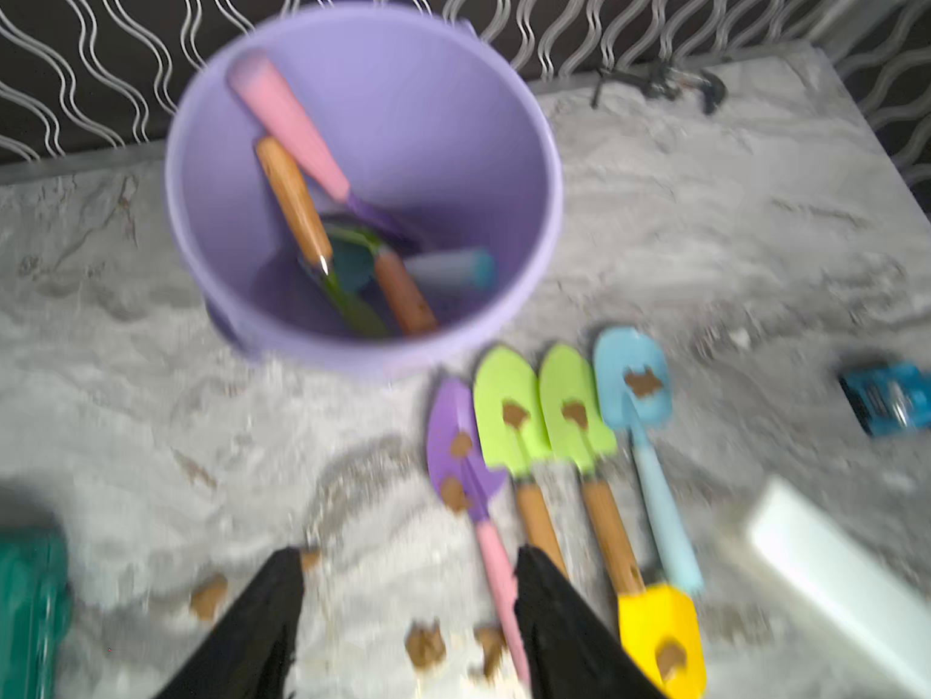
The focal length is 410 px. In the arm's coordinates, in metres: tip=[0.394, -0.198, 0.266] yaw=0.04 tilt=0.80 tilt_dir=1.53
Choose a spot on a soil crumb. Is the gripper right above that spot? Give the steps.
Soil crumb: pixel (423, 642)
Where the gripper would land: (388, 515)
Offset right in the image ≈ 0.028 m
Offset up in the image ≈ -0.085 m
Image right, in the arm's axes = (cos(yaw), sin(yaw)) = (cos(0.04), sin(0.04)) = (0.999, 0.040)
Image up, in the arm's axes = (-sin(yaw), cos(yaw)) = (-0.040, 0.999)
Move = offset right × image right + offset up × image up = 0.028 × (0.999, 0.040) + (-0.085) × (-0.040, 0.999) = (0.031, -0.084) m
New position = tip + move = (0.394, -0.198) + (0.031, -0.084) = (0.425, -0.282) m
Length of the move = √(0.031² + (-0.084)²) = 0.090 m
Lined up (within 0.02 m)? 0.090 ≥ 0.02, so no
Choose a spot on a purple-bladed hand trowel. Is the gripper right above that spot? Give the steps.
Purple-bladed hand trowel: pixel (455, 463)
Where the gripper would land: (388, 515)
Offset right in the image ≈ 0.057 m
Offset up in the image ≈ 0.039 m
Image right, in the arm's axes = (cos(yaw), sin(yaw)) = (cos(0.04), sin(0.04)) = (0.999, 0.040)
Image up, in the arm's axes = (-sin(yaw), cos(yaw)) = (-0.040, 0.999)
Move = offset right × image right + offset up × image up = 0.057 × (0.999, 0.040) + 0.039 × (-0.040, 0.999) = (0.055, 0.041) m
New position = tip + move = (0.394, -0.198) + (0.055, 0.041) = (0.449, -0.157) m
Length of the move = √(0.055² + 0.041²) = 0.069 m
Lined up (within 0.02 m)? 0.069 ≥ 0.02, so no
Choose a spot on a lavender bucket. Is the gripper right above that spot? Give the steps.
Lavender bucket: pixel (427, 117)
Where the gripper would land: (388, 515)
Offset right in the image ≈ 0.021 m
Offset up in the image ≈ 0.250 m
Image right, in the arm's axes = (cos(yaw), sin(yaw)) = (cos(0.04), sin(0.04)) = (0.999, 0.040)
Image up, in the arm's axes = (-sin(yaw), cos(yaw)) = (-0.040, 0.999)
Move = offset right × image right + offset up × image up = 0.021 × (0.999, 0.040) + 0.250 × (-0.040, 0.999) = (0.011, 0.251) m
New position = tip + move = (0.394, -0.198) + (0.011, 0.251) = (0.405, 0.053) m
Length of the move = √(0.011² + 0.251²) = 0.251 m
Lined up (within 0.02 m)? 0.251 ≥ 0.02, so no
